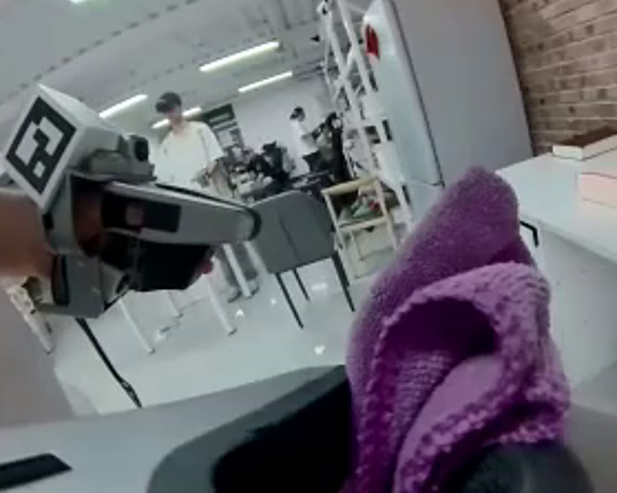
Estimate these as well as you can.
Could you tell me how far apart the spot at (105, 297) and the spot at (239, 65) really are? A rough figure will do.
approx. 5.1 metres
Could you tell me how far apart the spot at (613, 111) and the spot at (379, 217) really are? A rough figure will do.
approx. 1.6 metres
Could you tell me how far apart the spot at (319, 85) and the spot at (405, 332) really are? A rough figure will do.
approx. 4.9 metres
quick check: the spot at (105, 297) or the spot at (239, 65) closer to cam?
the spot at (105, 297)
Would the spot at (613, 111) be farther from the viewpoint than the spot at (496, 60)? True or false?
false
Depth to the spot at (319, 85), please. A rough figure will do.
approx. 4.4 metres
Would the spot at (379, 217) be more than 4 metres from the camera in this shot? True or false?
false
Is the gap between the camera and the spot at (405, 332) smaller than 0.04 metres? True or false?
false
